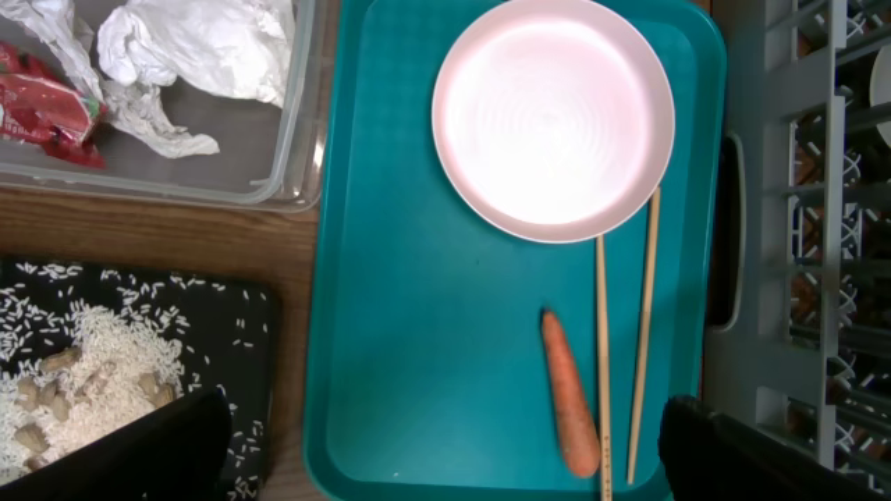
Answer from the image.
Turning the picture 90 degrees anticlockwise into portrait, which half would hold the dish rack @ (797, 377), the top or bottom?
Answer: top
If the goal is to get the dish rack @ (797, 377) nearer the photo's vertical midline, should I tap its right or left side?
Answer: right
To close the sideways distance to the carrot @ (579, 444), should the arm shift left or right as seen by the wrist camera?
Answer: right
